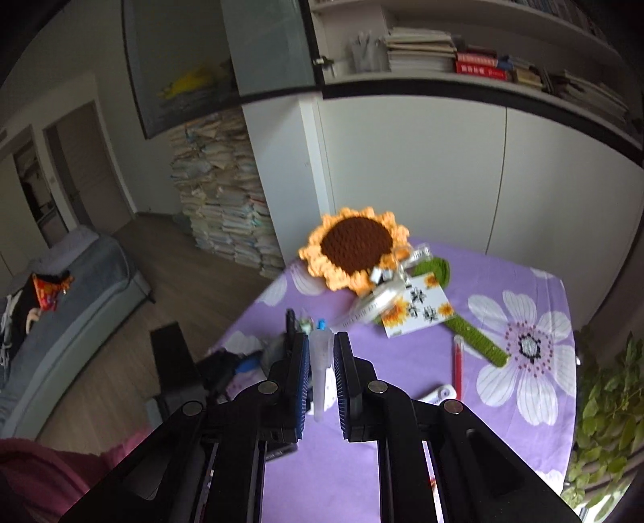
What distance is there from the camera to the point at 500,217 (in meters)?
0.539

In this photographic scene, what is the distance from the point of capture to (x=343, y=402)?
7.6cm

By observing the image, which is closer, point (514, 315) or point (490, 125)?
point (514, 315)

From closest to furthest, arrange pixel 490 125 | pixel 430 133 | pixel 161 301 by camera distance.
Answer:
pixel 490 125 < pixel 430 133 < pixel 161 301

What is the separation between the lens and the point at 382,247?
420 millimetres

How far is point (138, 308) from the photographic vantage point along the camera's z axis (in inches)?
50.86

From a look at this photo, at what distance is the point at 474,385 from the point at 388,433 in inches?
11.62

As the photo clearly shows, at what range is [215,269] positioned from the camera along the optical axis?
1462mm

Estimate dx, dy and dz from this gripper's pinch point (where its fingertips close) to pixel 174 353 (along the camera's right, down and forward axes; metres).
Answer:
(-0.103, 0.018, 0.017)

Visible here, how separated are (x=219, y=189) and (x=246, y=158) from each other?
341 millimetres

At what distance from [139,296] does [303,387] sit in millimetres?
1535

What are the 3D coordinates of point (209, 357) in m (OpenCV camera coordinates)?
(-0.124, 0.093, 0.250)

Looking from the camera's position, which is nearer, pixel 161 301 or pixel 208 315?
pixel 208 315

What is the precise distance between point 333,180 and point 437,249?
428 mm

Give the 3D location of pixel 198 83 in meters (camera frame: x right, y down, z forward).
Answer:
(-0.228, -0.359, 0.320)

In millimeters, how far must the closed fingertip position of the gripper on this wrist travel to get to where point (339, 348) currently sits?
24

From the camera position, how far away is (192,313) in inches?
47.28

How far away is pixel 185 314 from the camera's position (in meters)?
1.195

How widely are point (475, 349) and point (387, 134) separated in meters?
0.559

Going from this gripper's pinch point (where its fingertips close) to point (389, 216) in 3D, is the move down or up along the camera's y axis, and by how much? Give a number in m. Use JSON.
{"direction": "up", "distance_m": 0.156}

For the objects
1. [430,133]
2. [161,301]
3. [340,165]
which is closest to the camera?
[430,133]

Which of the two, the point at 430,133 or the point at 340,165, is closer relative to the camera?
the point at 430,133

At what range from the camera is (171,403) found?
0.115 m

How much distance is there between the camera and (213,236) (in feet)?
4.803

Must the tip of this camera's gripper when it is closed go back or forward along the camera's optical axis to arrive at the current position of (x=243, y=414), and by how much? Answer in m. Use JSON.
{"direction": "back", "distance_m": 0.065}

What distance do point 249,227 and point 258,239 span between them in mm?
78

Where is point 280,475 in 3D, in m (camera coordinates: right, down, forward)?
(-0.046, 0.235, 0.219)
